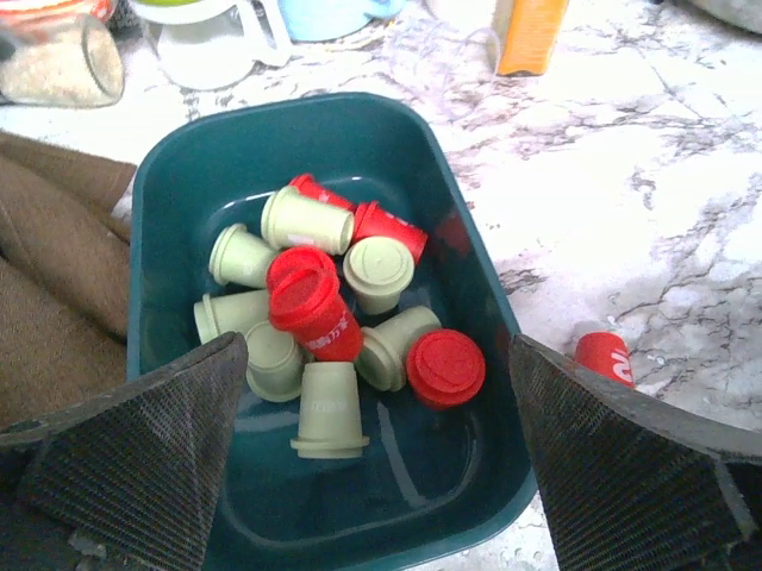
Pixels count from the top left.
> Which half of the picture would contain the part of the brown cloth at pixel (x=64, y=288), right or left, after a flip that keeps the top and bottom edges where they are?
Right.
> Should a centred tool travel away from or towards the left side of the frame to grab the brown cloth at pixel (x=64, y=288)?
Towards.
